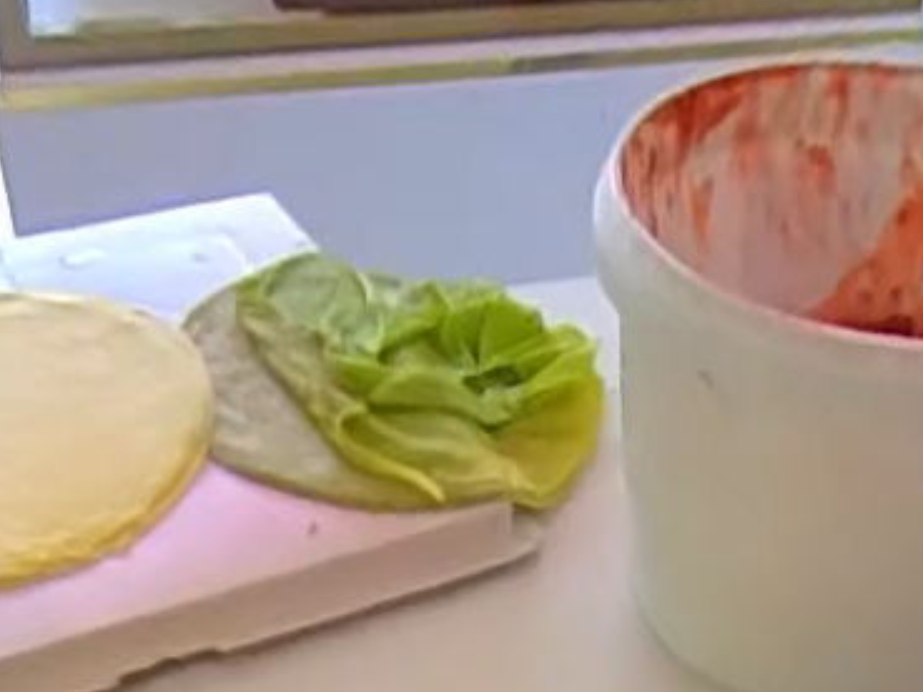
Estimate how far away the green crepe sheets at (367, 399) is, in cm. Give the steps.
Edges: (182, 327), (601, 409)
True size ≈ 19.6 cm
Size in the image = √((601 − 182)² + (409 − 327)²) = 427 px
Focal length ≈ 1630 px
Distance = focal length × true size ÷ size in the image = 1630 × 19.6 ÷ 427 = 74.8 cm
